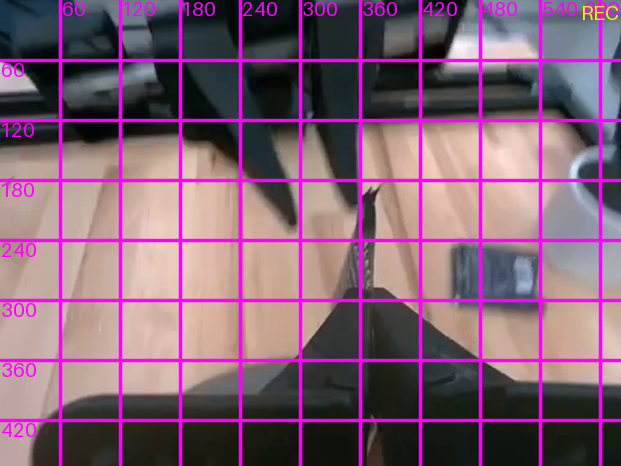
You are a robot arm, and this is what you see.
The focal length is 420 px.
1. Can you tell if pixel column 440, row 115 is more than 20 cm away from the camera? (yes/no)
Yes.
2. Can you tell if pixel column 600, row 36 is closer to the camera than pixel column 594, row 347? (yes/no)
No.
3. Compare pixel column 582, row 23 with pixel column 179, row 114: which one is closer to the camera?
Pixel column 179, row 114.
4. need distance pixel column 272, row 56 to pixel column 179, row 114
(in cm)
4.7 cm.
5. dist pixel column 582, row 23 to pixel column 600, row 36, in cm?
17.2 cm.
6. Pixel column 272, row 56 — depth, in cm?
18.2 cm.
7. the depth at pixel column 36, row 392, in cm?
29.6 cm.
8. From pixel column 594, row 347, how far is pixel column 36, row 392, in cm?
41.1 cm.
